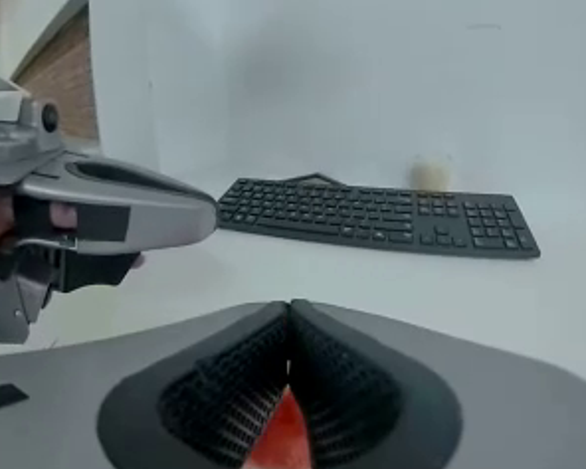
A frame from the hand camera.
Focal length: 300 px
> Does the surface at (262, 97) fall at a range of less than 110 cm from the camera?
yes
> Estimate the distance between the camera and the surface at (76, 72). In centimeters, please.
approximately 127.9 cm
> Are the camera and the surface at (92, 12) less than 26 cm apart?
no
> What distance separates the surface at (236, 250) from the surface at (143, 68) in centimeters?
approximately 48.9 cm
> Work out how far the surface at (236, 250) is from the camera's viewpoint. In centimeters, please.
approximately 39.3 cm
